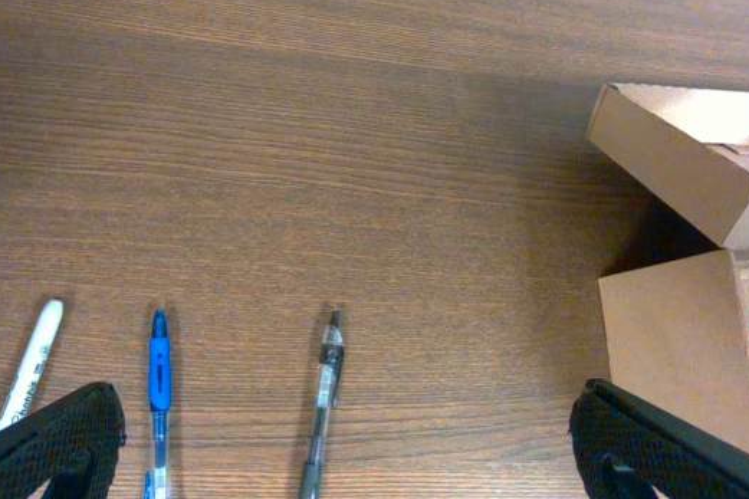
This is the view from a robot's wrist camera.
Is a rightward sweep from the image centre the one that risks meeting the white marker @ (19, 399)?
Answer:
no
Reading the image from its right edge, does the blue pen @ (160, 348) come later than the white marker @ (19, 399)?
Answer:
no
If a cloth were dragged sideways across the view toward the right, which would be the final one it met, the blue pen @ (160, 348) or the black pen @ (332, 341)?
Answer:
the black pen
